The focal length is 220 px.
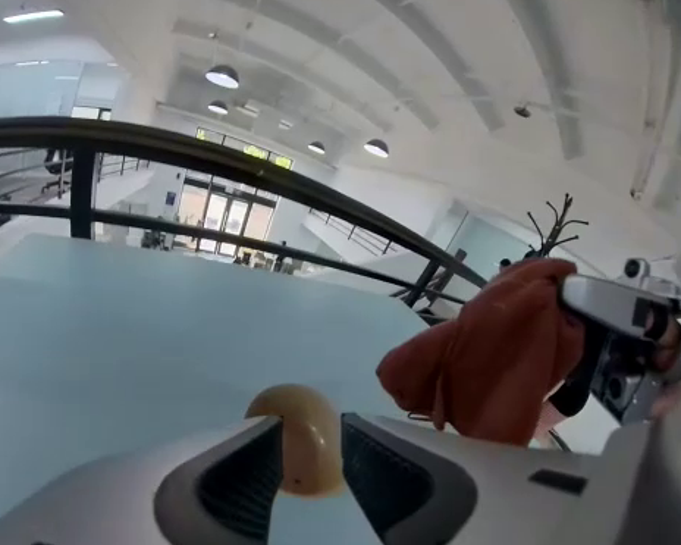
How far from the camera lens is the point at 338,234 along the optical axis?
658.8cm

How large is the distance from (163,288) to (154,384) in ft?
0.680

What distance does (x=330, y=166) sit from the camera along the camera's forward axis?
713.1 cm

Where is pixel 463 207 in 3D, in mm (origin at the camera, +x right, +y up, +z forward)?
(2914, 1578, 5092)

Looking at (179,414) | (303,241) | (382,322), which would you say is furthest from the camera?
(303,241)

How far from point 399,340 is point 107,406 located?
0.623 metres

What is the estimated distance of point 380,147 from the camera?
424.3 centimetres

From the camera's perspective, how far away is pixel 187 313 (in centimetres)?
30.1

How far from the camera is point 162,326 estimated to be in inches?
9.84

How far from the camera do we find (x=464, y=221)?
5.268m

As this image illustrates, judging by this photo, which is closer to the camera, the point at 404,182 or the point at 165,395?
the point at 165,395

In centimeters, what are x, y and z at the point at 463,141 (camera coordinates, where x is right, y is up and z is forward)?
(256.8, 273.9, 420.0)

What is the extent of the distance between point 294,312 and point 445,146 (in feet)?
17.934

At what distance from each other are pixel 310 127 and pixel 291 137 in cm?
61.1

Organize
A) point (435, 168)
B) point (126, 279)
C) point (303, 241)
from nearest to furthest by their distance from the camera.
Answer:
point (126, 279) → point (435, 168) → point (303, 241)

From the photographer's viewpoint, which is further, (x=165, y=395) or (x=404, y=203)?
(x=404, y=203)

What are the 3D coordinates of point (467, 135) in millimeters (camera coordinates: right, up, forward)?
(2647, 2846, 4120)

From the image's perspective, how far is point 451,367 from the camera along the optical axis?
146mm

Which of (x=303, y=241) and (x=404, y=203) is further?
(x=303, y=241)

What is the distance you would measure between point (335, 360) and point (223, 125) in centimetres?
735.4

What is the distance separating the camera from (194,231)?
53.2 centimetres

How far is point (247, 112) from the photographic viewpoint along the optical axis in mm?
5024

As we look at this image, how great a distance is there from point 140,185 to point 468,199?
283.15 inches
